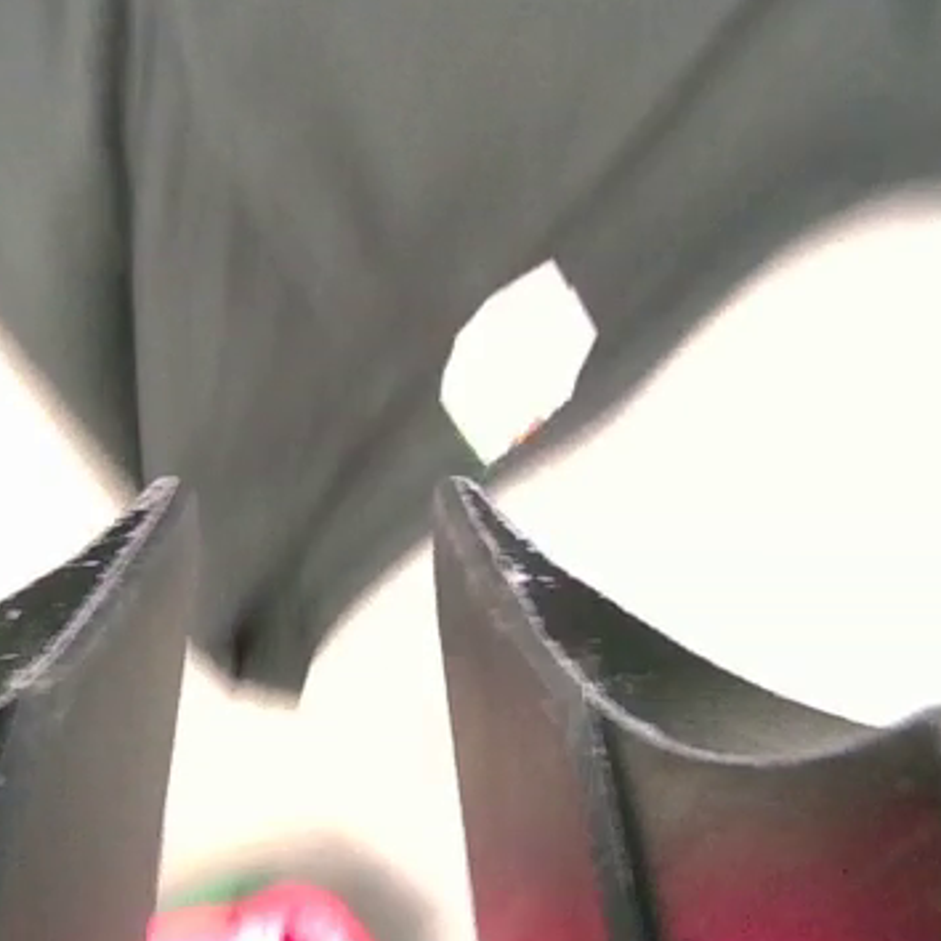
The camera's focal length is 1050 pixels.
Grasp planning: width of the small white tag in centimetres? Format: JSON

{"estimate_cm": 4.2}

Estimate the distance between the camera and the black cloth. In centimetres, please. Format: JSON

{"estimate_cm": 25.2}

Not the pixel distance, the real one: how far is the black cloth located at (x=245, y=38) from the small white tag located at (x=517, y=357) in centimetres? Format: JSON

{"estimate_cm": 10.2}

